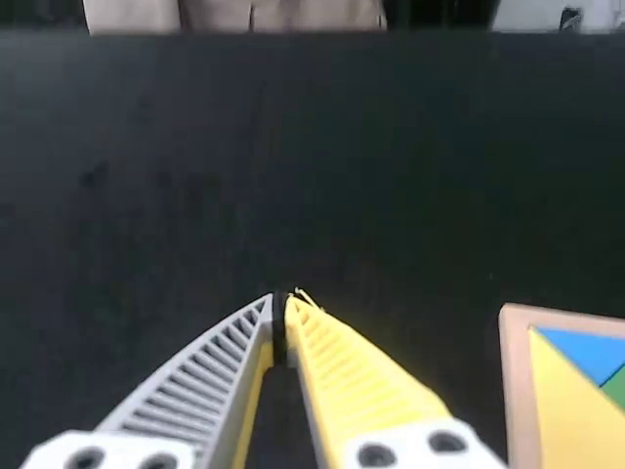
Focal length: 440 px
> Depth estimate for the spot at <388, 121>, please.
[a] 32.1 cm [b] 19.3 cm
a
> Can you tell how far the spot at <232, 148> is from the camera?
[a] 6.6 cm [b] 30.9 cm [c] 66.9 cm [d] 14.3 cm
b
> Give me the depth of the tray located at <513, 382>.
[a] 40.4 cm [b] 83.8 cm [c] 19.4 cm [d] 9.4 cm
c
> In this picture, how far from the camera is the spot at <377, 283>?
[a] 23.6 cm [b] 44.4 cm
a
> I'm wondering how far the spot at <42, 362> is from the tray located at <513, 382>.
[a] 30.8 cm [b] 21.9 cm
b
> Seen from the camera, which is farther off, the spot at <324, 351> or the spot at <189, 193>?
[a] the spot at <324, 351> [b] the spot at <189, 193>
b
